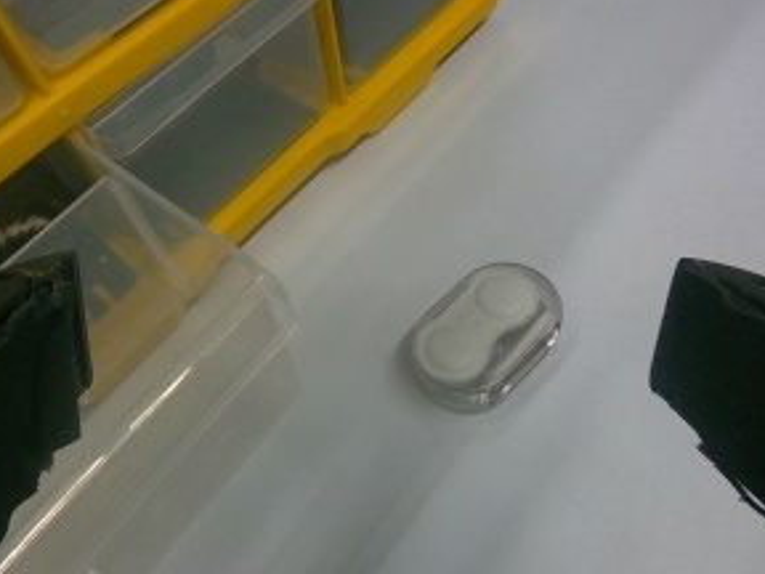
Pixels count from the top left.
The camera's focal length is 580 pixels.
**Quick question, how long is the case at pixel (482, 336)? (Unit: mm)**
64 mm, roughly.

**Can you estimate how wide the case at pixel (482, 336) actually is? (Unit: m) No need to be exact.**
I'd put it at 0.04 m.

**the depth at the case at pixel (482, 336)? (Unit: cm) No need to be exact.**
It's about 22 cm away.

